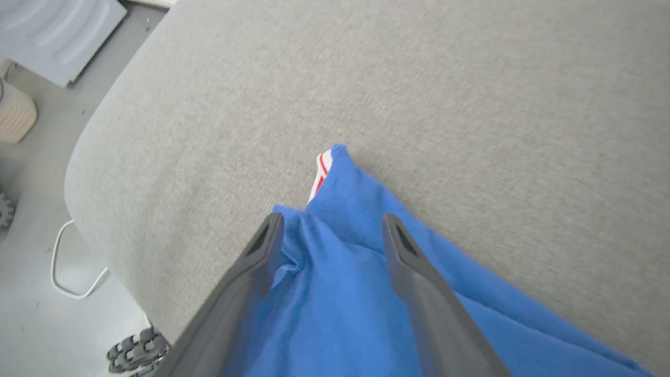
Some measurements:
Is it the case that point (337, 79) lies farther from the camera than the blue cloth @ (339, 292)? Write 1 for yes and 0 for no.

1

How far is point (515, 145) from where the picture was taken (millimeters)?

That's 179 millimeters.

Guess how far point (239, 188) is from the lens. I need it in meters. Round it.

Roughly 0.23 meters from the viewpoint.

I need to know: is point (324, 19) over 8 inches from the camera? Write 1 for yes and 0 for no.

1

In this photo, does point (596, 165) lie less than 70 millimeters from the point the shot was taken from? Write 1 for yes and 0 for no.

0

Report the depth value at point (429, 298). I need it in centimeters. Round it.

Close to 7 centimeters.

